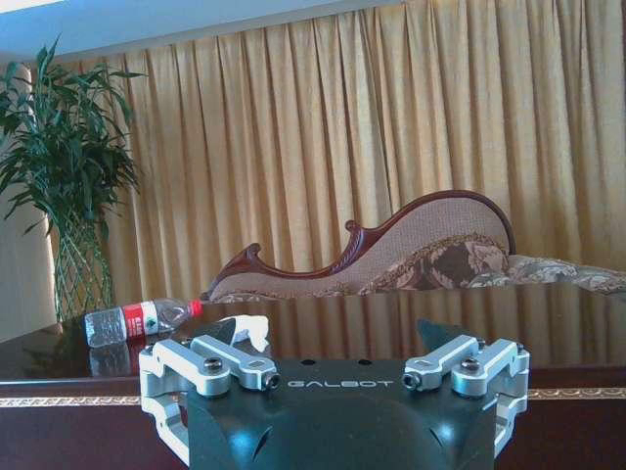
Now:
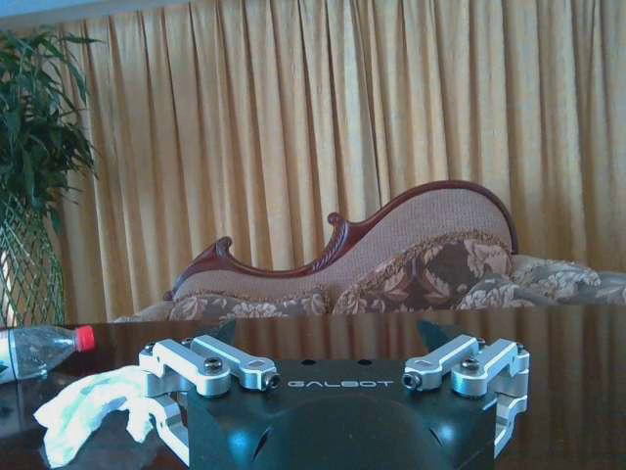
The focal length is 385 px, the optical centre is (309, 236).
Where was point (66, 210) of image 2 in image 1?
[111, 221]
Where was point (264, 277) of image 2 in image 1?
[290, 278]
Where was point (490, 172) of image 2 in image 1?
[490, 181]
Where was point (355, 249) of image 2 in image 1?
[370, 252]
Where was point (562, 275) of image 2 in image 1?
[548, 270]
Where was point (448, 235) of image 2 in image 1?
[451, 238]
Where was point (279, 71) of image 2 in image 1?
[298, 95]
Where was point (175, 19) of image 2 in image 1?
[204, 50]
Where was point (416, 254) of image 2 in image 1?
[423, 254]
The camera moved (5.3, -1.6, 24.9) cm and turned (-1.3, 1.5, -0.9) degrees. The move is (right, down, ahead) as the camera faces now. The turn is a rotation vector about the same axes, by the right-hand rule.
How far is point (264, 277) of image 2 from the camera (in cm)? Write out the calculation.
Same point in image 1: (290, 278)
Lens distortion: small
Without the rotation = (290, 278) rotated by (1.3, -1.5, 0.9) degrees = (279, 269)
Shift in x = 279 - 264 = 15 px
Pixels from centre = 279 - 309 = -30 px
Depth = (focal length · move right - pixels from centre · move ahead) / shift = (385 · 5.3 - (-30) · 24.9) / 15 = (2040.5 - (-747)) / 15 = 2787.5 / 15 = 185.8 cm
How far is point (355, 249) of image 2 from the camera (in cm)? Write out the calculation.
Same point in image 1: (370, 252)
Lens distortion: small
Without the rotation = (370, 252) rotated by (1.3, -1.5, 0.9) degrees = (359, 244)
Shift in y = 244 - 249 = -5 px, too small to triangulate
Depth ≈ 180.3 cm
